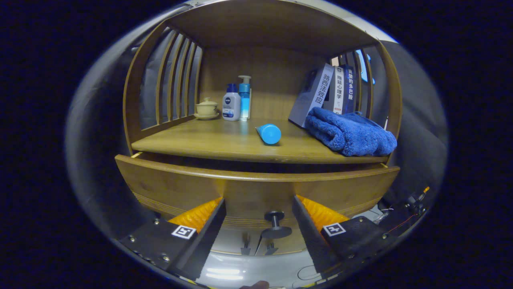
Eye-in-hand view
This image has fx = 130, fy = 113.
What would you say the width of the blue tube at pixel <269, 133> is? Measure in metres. about 0.034 m
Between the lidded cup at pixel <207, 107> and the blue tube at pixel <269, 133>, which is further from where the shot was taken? the lidded cup
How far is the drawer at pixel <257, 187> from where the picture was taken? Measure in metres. about 0.137 m
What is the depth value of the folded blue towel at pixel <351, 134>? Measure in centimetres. about 16.5 cm
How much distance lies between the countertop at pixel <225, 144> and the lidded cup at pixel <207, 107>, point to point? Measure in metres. about 0.263 m
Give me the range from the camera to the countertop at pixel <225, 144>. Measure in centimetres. about 20.0 cm
